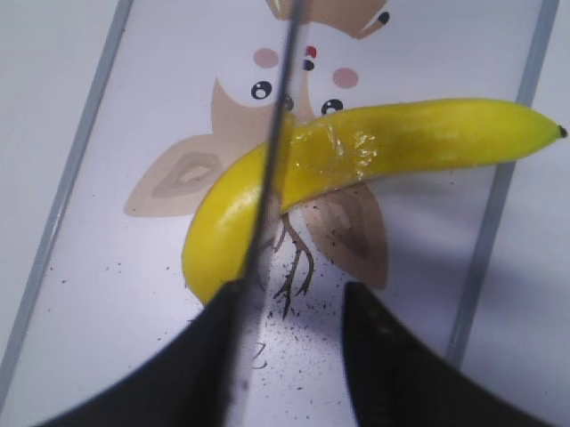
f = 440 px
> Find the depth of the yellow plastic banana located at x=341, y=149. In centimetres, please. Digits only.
19.0
